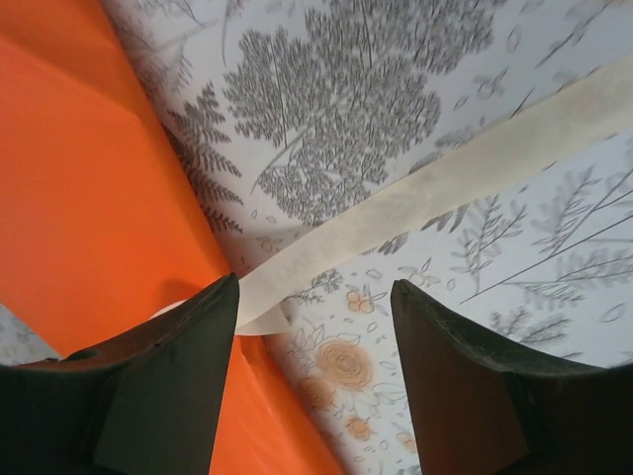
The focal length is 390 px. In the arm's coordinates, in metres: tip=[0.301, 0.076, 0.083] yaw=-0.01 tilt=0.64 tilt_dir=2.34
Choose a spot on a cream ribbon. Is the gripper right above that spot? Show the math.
Cream ribbon: pixel (591, 109)
Spot straight below the gripper: (377, 223)
Offset right in the picture ≈ 0.081 m
Offset up in the picture ≈ 0.063 m
Picture right, in the arm's axes = (cos(yaw), sin(yaw)) = (cos(-0.01), sin(-0.01)) = (1.000, -0.010)
Picture up, in the arm's axes = (-sin(yaw), cos(yaw)) = (0.010, 1.000)
Move = offset right * picture right + offset up * picture up = 0.081 * (1.000, -0.010) + 0.063 * (0.010, 1.000) = (0.082, 0.062) m
New position = tip + move = (0.301, 0.076) + (0.082, 0.062) = (0.383, 0.138) m
Length of the move = sqrt(0.082^2 + 0.062^2) = 0.103 m
Lined up (within 0.02 m)? 0.103 >= 0.02, so no
